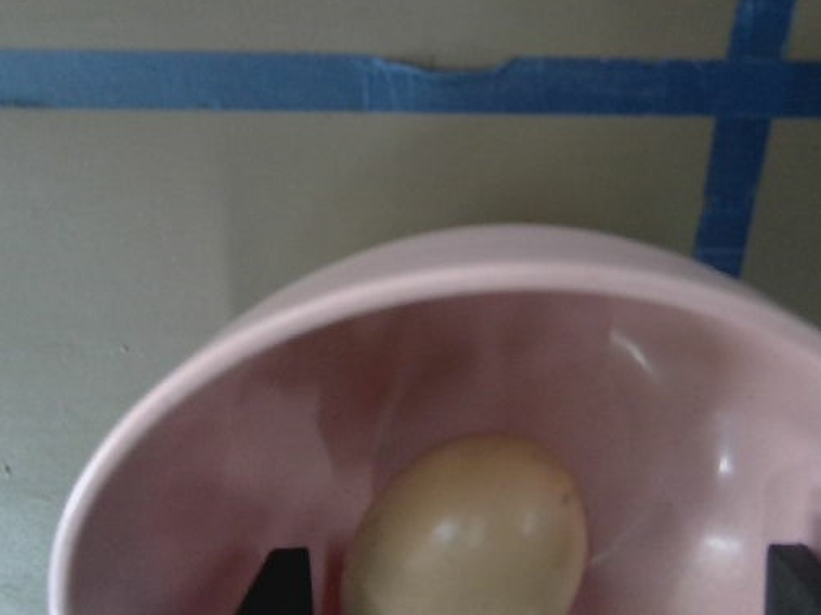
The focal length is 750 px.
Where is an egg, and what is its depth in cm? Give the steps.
Location: (464, 563)
Edge pixels: (346, 557), (584, 557)
Apparent size = 584 - 346 = 238 px
Real size ≈ 4.5 cm
Depth = focal length · real size / apparent size = 750 · 4.5 / 238 = 14.2 cm
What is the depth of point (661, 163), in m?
0.13
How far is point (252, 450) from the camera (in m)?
0.14
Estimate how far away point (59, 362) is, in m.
0.15
